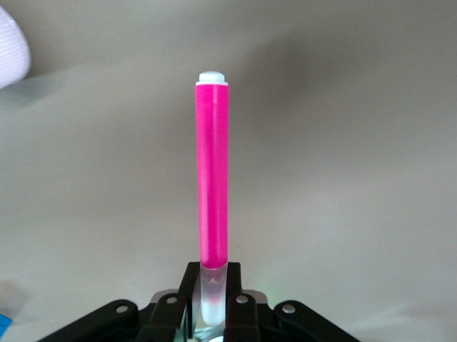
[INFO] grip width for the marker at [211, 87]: 1.5 centimetres
